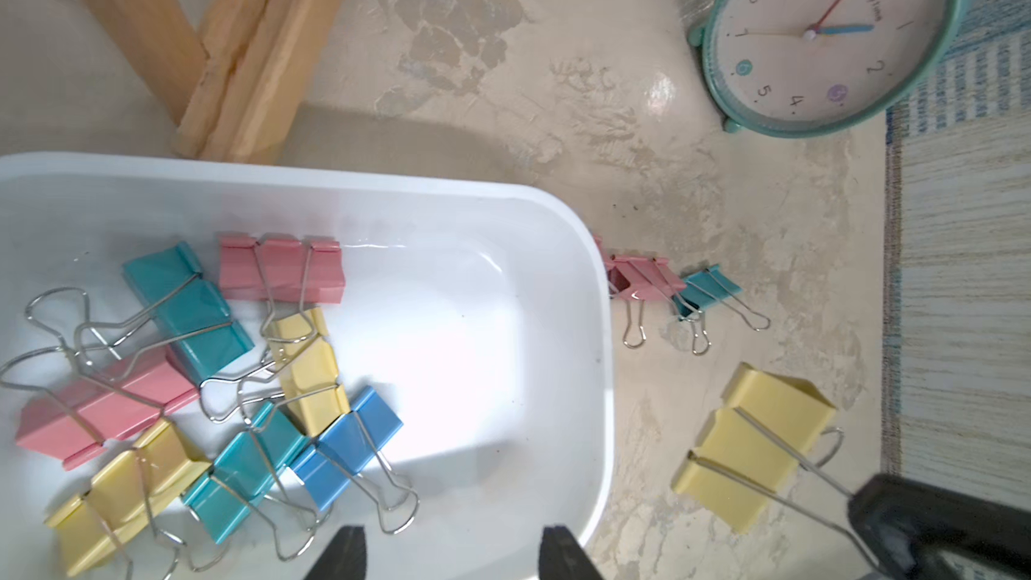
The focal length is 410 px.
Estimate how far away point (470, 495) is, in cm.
22.8
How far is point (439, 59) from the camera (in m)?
0.219
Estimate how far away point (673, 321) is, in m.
0.300
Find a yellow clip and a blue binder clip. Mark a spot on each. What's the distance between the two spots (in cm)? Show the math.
Yellow clip: at (173, 465), depth ≈ 16.0 cm
Blue binder clip: at (331, 465), depth ≈ 18.8 cm
Difference across the image ≈ 5.4 cm
Depth difference = 18.8 − 16.0 = 2.8 cm
Distance = √(difference across the image² + depth difference²) = √(5.4² + 2.8²) = 6.1 cm
